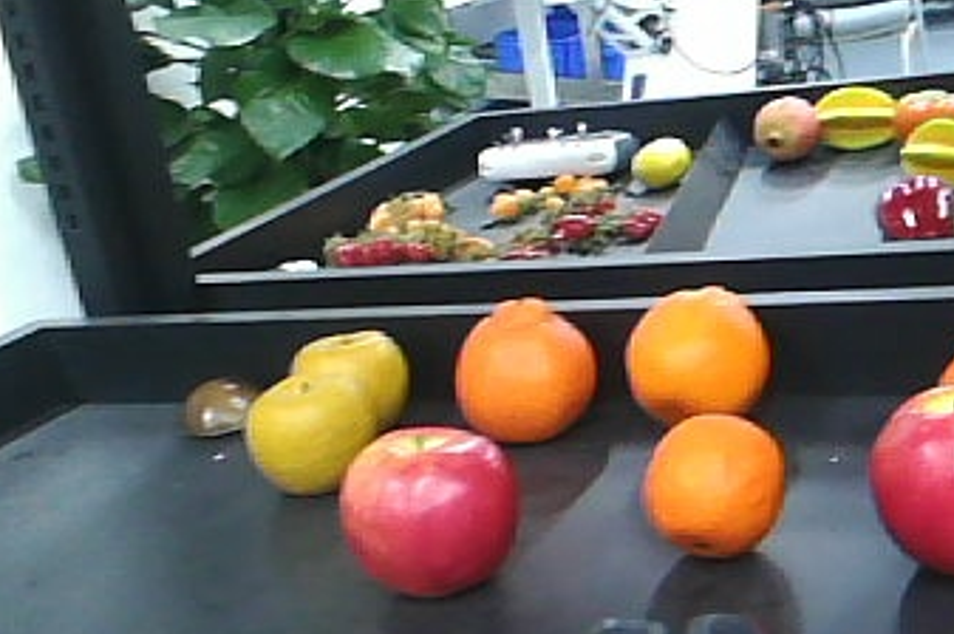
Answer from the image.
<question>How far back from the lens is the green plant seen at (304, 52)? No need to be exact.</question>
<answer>Approx. 8 feet</answer>
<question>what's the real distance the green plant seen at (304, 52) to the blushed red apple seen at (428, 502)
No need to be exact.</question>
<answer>Approx. 6 feet</answer>
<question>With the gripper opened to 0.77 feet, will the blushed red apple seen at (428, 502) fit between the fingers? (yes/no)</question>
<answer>Yes</answer>
